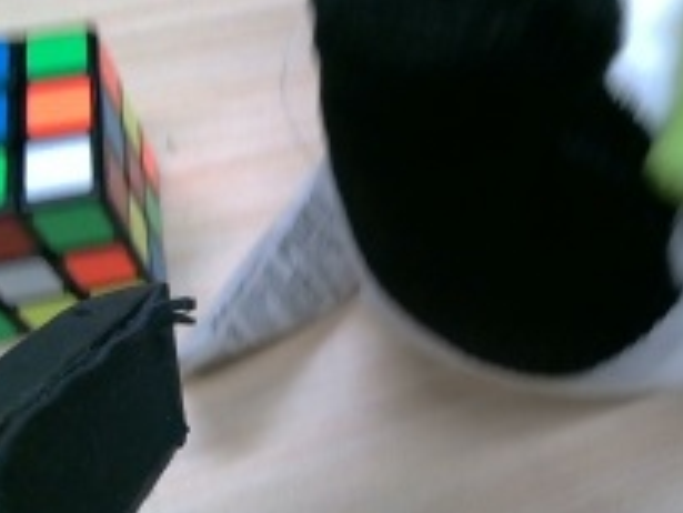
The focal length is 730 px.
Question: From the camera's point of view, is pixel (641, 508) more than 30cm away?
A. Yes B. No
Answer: B

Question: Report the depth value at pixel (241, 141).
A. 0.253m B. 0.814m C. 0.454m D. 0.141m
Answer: A

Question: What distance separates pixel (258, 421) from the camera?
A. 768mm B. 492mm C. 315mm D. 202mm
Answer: D

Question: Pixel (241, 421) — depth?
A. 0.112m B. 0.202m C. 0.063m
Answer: B

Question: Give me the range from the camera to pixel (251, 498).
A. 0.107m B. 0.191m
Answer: B

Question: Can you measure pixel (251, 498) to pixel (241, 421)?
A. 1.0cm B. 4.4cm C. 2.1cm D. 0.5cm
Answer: C

